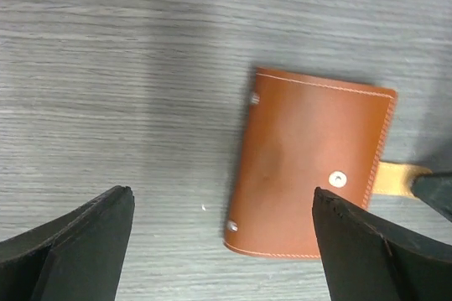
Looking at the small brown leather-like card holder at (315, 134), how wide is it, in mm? 78
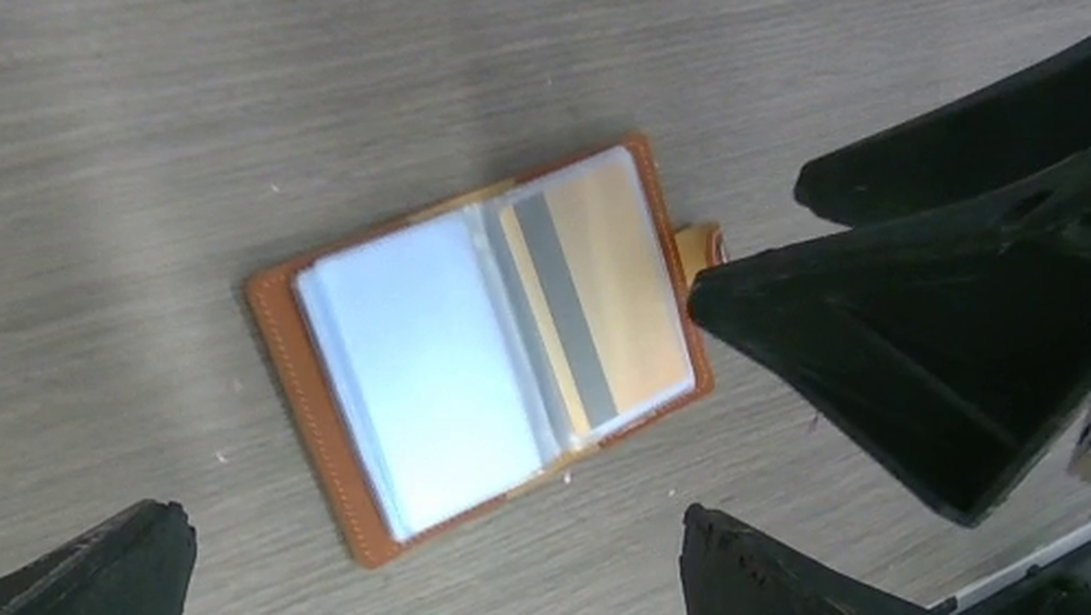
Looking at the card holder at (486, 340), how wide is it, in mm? 100
